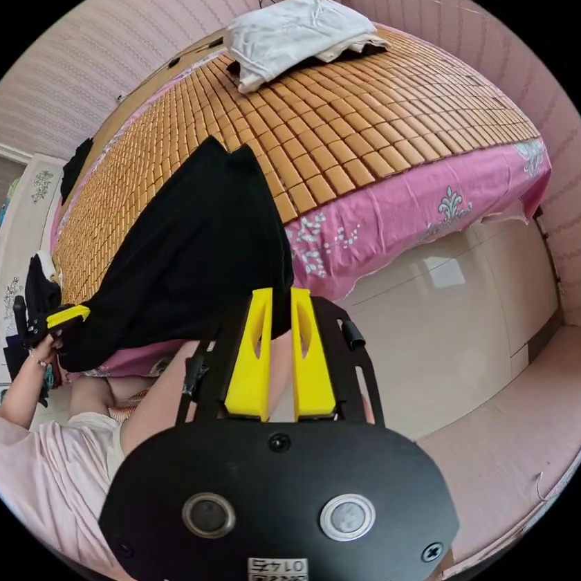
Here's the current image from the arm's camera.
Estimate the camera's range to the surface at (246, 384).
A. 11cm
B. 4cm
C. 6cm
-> C. 6cm
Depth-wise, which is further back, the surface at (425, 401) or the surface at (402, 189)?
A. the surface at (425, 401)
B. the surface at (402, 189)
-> A. the surface at (425, 401)
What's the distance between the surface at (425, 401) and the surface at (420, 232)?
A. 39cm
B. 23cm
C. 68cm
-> C. 68cm
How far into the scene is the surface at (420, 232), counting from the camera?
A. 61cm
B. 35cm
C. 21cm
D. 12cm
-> C. 21cm
